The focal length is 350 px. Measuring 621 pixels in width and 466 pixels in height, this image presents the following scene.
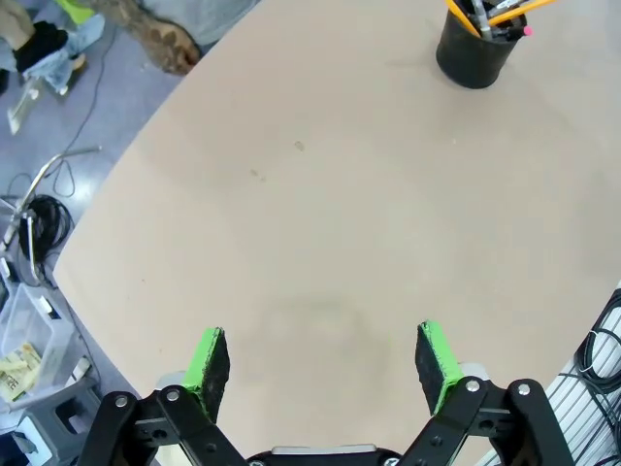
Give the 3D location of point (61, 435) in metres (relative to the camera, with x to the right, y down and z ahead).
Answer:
(-0.925, 0.733, 0.921)

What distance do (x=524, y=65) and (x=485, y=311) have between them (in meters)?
0.299

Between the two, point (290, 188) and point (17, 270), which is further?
point (17, 270)

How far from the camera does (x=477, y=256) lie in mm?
334

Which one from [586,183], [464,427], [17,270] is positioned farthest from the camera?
[17,270]

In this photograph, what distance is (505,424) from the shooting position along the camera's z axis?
8.4 cm

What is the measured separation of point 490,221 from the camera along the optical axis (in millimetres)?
335

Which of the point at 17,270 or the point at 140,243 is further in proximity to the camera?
the point at 17,270

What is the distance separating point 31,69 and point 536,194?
5.816ft

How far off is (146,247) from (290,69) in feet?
0.902

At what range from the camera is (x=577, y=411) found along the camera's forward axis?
1.335ft

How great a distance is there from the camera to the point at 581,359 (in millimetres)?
397

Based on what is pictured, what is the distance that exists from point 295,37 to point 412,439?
1.603 feet

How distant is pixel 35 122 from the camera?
4.796 feet

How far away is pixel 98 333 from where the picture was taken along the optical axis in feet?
1.312

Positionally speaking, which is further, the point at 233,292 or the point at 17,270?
the point at 17,270

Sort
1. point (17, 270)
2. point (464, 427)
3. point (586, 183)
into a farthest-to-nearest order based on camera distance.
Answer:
point (17, 270) > point (586, 183) > point (464, 427)

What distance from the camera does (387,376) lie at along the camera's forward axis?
0.339m

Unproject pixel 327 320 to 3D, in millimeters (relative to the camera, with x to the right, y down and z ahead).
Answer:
(18, 85, 354)

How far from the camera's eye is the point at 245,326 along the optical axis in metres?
0.368

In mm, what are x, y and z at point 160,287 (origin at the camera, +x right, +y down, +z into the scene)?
(-177, 59, 388)

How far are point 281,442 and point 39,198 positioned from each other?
1.703 m

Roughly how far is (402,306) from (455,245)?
0.083m
